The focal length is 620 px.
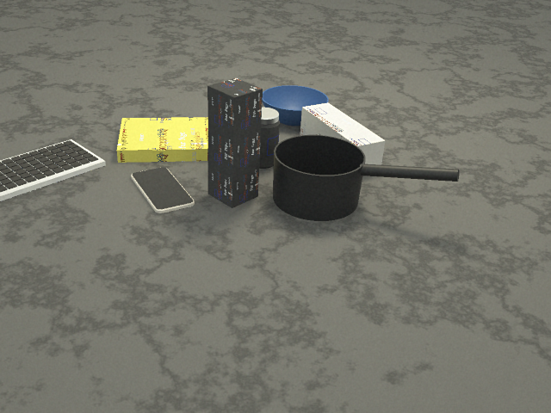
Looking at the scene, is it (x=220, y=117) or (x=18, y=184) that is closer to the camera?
(x=220, y=117)

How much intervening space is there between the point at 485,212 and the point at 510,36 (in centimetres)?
134.3

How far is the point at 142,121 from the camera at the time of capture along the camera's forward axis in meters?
1.400

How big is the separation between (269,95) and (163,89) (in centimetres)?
30.7

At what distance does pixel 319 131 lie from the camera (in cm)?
136.2

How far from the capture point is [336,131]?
1.304m

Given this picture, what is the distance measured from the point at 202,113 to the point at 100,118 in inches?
9.56

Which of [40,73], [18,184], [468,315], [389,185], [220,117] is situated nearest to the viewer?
[468,315]

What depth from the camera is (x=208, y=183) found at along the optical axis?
1.182m

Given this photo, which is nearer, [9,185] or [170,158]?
[9,185]

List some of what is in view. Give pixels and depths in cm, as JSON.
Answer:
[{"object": "pot", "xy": [331, 189], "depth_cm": 110.1}, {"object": "bowl", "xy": [292, 101], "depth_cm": 156.4}, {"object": "phone", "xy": [162, 190], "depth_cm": 118.3}, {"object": "book", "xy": [163, 139], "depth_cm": 132.6}]

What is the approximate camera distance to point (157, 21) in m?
2.204

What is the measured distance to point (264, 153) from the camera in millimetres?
1273

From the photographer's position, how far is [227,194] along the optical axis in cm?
115.1

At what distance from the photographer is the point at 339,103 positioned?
1.631 meters

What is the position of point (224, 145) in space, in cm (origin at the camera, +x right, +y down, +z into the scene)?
(-9.1, -10.8, 110.7)

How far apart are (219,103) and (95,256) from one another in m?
0.331

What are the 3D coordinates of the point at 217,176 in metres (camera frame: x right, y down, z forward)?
(-0.107, -0.055, 1.155)
